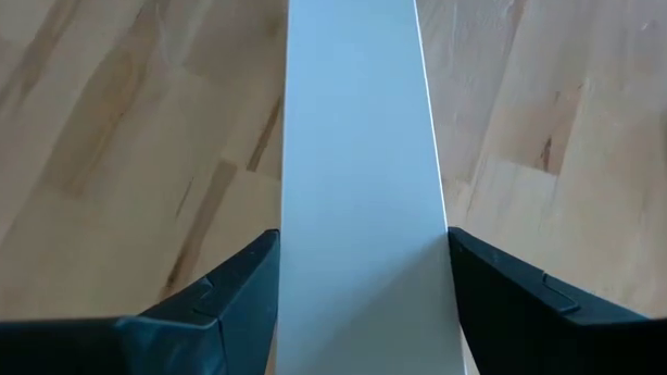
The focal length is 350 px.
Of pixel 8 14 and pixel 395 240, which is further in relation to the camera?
pixel 8 14

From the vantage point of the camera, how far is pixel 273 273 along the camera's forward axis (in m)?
0.087

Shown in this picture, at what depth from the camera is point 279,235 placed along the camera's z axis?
0.099 m

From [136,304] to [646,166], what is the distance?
0.919 feet

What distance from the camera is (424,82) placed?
0.118 m

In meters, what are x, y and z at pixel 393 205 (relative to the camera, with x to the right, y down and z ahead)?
(0.017, 0.005, 0.102)

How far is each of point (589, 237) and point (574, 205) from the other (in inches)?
0.70

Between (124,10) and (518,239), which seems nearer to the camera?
(518,239)

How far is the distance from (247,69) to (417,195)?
14.1cm

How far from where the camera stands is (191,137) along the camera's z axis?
0.635ft

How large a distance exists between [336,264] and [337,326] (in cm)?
1.6

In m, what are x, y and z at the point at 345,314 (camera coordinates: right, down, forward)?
(0.003, 0.032, 0.089)

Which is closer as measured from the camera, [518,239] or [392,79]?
[392,79]

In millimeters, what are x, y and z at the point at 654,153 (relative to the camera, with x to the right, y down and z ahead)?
(175, -18, 190)

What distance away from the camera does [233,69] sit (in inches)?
7.90

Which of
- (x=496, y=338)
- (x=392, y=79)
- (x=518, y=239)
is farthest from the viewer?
(x=518, y=239)

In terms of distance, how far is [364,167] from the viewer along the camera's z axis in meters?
0.107

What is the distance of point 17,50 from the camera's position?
0.204 meters

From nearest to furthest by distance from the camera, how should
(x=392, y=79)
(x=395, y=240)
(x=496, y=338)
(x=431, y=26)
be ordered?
(x=496, y=338) < (x=395, y=240) < (x=392, y=79) < (x=431, y=26)

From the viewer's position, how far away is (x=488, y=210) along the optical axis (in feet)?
0.608

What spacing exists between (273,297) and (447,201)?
0.126 metres

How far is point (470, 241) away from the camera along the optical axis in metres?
0.095

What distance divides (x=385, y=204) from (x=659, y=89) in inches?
7.97
